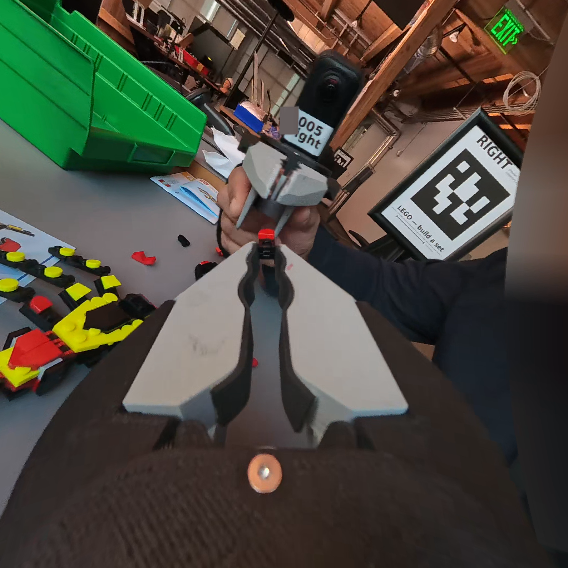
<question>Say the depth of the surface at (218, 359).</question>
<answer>7.5cm</answer>
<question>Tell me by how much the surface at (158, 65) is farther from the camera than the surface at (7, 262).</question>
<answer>317.0cm</answer>
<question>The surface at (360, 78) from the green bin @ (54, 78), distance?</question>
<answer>25.4cm</answer>
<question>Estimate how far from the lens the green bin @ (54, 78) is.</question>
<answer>22.3cm</answer>
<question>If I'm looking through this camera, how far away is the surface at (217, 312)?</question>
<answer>9.0cm</answer>
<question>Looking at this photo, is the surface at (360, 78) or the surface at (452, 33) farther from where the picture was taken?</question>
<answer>the surface at (452, 33)</answer>
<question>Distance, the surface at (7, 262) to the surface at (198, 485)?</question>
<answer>17.9cm</answer>
